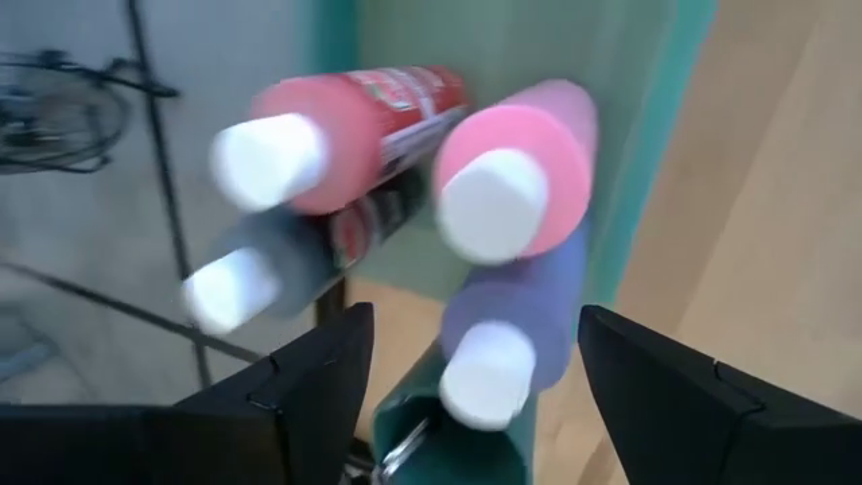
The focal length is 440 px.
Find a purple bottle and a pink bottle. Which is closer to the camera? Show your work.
Purple bottle: pixel (507, 332), depth ≈ 14.2 cm
Pink bottle: pixel (513, 170), depth ≈ 11.5 cm
Comparison: 11.5 < 14.2
Answer: pink bottle
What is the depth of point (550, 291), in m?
0.149
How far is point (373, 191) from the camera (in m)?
0.241
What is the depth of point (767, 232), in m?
0.236
